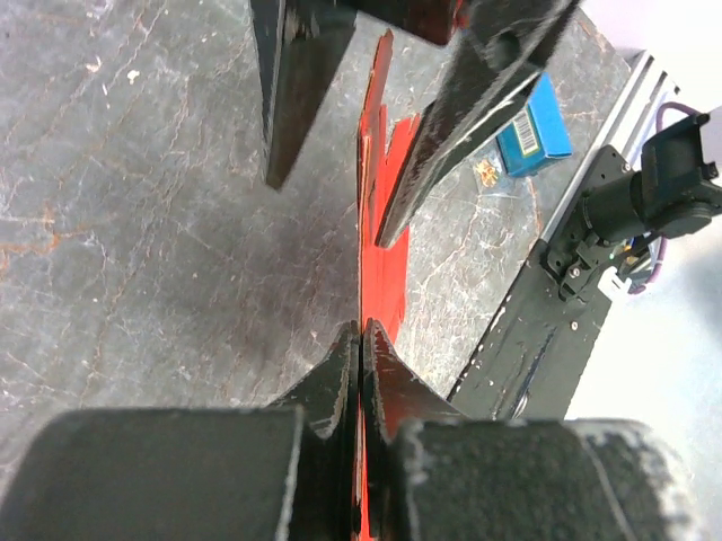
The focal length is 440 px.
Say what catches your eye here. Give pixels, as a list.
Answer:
- red sheet [372, 237]

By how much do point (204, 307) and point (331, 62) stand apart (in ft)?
0.669

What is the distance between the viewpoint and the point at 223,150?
33.8 centimetres

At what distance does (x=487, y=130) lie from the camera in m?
0.169

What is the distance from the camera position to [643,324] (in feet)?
1.624

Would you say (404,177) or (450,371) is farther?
(450,371)

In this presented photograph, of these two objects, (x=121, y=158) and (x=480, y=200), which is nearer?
(x=121, y=158)

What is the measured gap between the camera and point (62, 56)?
0.996 ft

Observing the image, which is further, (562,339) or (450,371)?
(562,339)

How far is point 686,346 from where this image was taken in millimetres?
517

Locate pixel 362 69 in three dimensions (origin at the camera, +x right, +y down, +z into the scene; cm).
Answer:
(-0.5, -18.7, 40.7)

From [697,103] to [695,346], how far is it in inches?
14.21

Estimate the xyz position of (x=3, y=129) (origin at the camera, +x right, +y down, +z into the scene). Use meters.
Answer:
(-0.233, -0.091, 0.281)

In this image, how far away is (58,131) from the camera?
0.962ft

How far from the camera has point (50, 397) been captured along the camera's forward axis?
263 mm

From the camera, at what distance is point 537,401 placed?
1.338 ft

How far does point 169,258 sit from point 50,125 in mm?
116

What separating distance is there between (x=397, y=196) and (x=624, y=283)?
0.446 meters
